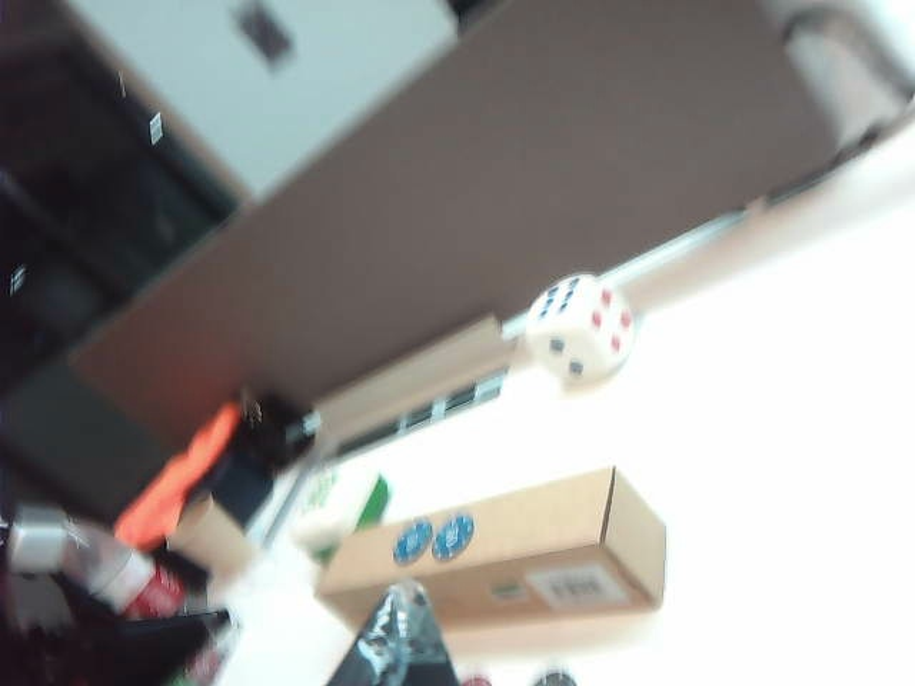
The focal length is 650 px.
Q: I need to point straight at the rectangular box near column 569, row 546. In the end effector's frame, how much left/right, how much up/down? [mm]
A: 69 millimeters right; 238 millimeters down
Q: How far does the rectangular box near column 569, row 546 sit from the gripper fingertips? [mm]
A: 329 millimeters
